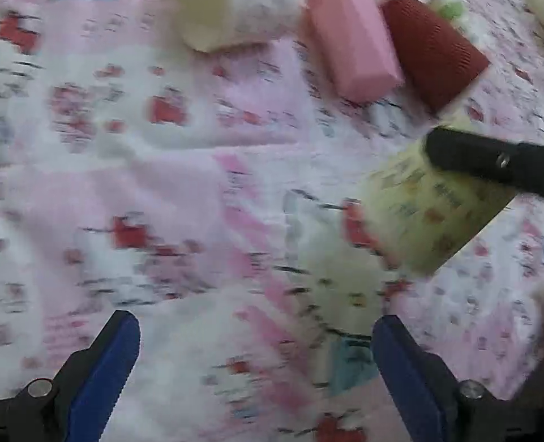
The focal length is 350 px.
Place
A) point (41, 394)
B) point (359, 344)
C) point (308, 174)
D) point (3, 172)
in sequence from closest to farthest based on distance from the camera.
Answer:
1. point (41, 394)
2. point (3, 172)
3. point (359, 344)
4. point (308, 174)

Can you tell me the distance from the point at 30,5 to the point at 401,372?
1.058 feet

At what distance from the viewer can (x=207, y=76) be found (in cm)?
23.2

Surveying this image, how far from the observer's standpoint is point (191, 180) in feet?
0.69

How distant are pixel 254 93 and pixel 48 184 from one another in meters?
0.15

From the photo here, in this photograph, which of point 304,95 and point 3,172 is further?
point 304,95

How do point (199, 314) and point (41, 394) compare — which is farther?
point (199, 314)

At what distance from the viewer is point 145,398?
156 mm

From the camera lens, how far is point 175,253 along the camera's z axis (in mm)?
194

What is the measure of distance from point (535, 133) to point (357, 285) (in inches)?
15.63

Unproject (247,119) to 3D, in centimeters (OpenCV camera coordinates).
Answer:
(-1.7, -7.1, 23.6)

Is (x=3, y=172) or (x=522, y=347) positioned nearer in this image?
(x=3, y=172)

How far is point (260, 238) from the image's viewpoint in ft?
0.71

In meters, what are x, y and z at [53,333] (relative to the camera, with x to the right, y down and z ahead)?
(-0.115, 0.059, 0.151)

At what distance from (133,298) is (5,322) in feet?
0.25

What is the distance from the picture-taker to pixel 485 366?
251 millimetres

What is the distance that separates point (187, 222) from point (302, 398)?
12.7cm

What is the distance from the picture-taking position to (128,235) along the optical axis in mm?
185

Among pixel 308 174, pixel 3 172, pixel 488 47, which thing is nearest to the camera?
pixel 3 172

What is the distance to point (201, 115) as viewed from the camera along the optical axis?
8.73 inches

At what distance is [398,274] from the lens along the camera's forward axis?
0.801 feet

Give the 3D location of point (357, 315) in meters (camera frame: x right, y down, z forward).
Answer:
(0.057, 0.062, 0.220)

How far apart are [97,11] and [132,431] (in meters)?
0.29
